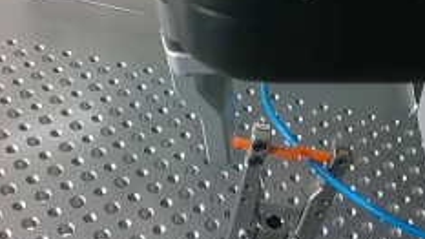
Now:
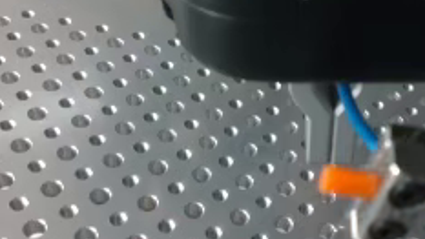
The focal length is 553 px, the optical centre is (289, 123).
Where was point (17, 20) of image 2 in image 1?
[31, 53]
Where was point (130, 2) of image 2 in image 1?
[121, 40]
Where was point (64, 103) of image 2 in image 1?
[68, 116]
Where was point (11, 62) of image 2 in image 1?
[28, 85]
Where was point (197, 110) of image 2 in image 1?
[170, 124]
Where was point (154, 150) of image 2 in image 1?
[135, 152]
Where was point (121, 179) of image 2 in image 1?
[109, 173]
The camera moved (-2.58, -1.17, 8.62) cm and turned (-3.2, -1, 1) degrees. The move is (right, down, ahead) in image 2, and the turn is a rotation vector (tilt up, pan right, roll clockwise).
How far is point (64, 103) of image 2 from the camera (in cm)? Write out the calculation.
In image 1: (68, 116)
Lens distortion: small
Without the rotation = (68, 116) rotated by (3.2, 1, -1) degrees = (78, 89)
Disparity in x = 78 - 64 = 14 px
Pixels from centre = 78 - 289 = -211 px
Depth = (focal length × move right - pixels from centre × move ahead) / disparity = (553 × (-2.58) - (-211) × 8.62) / 14 = (-1426.74 - (-1818.82)) / 14 = 392.08 / 14 = 28.0 cm
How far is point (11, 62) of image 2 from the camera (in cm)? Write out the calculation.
In image 1: (28, 85)
Lens distortion: small
Without the rotation = (28, 85) rotated by (3.2, 1, -1) degrees = (38, 59)
Disparity in x = 38 - 11 = 27 px
Pixels from centre = 38 - 289 = -251 px
Depth = (focal length × move right - pixels from centre × move ahead) / disparity = (553 × (-2.58) - (-251) × 8.62) / 27 = (-1426.74 - (-2163.62)) / 27 = 736.88 / 27 = 27.3 cm
